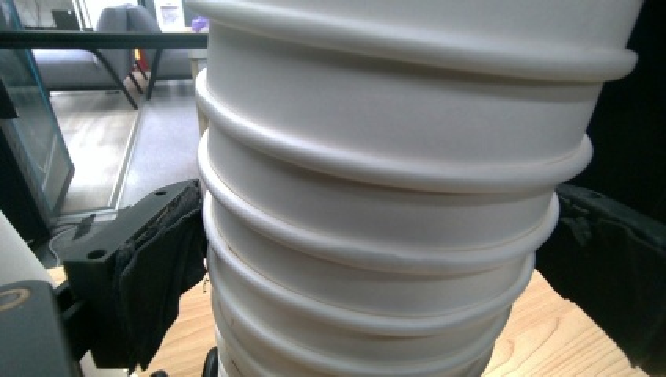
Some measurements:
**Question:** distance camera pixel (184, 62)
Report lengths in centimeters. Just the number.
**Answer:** 311.1

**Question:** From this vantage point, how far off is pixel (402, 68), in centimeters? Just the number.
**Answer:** 4.1

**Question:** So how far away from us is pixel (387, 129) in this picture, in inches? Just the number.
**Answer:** 1.7

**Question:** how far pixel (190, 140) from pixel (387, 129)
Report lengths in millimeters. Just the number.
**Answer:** 2517

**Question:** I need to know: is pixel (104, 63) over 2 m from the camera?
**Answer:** Yes

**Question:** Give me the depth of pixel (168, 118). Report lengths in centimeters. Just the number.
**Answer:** 269.3

